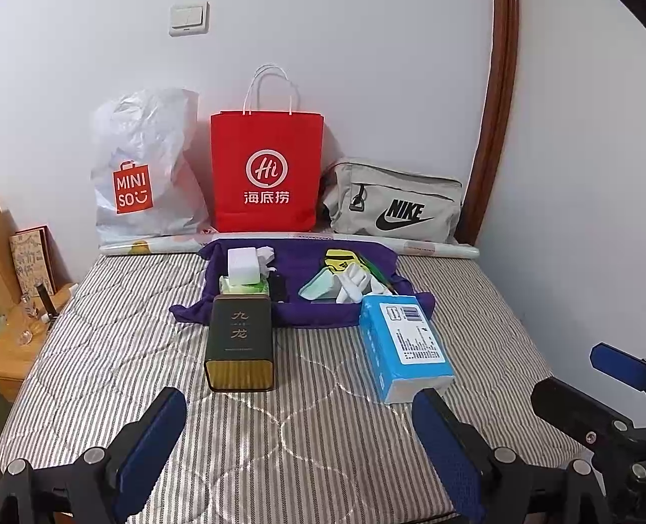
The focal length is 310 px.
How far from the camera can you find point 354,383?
0.38m

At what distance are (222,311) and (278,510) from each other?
0.823 ft

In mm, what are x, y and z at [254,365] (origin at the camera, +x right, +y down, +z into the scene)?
(-75, 113, 321)

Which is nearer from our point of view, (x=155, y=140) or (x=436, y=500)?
(x=436, y=500)

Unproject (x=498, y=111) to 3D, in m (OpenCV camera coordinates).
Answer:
(0.497, -0.443, 0.697)

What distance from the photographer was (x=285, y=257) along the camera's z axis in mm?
605

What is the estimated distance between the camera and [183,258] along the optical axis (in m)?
0.58

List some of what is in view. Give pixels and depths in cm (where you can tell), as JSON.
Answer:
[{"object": "dark tin", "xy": [240, 343], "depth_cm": 33.3}, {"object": "white plastic bag", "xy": [143, 170], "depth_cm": 50.2}, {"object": "green tissue pack", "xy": [250, 289]}, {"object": "striped grey mattress", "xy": [254, 441], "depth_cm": 29.1}, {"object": "red paper bag", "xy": [266, 170], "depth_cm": 61.7}, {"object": "purple cloth", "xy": [299, 310], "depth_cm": 44.0}]

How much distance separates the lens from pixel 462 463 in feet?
0.22

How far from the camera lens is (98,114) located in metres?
0.46

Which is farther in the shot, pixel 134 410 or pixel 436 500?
pixel 134 410

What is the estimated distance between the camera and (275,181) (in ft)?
2.08

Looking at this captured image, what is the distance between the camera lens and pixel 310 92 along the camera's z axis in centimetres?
65.2

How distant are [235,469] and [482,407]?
13.33 inches

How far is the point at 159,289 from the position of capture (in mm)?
493

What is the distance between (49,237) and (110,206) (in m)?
0.39

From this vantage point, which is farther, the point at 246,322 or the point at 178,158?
the point at 178,158

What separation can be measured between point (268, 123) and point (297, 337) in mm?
417
